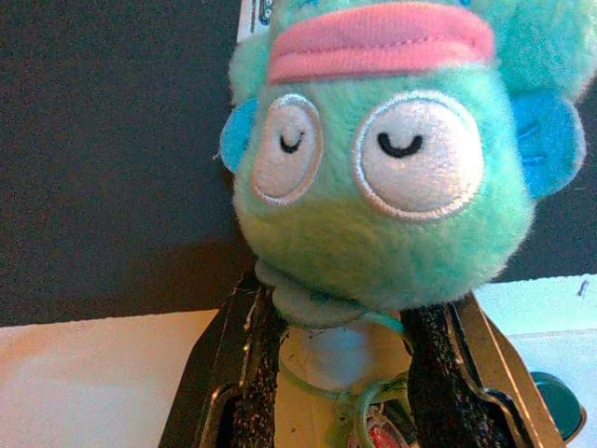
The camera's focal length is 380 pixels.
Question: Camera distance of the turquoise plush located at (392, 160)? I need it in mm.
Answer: 65

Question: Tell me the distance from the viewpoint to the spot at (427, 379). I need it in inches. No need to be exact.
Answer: 3

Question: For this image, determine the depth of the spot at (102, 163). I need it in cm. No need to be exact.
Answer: 13

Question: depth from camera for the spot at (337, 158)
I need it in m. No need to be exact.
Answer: 0.07

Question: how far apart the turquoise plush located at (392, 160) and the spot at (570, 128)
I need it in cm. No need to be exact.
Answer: 4

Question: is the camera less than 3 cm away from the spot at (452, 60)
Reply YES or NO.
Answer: NO

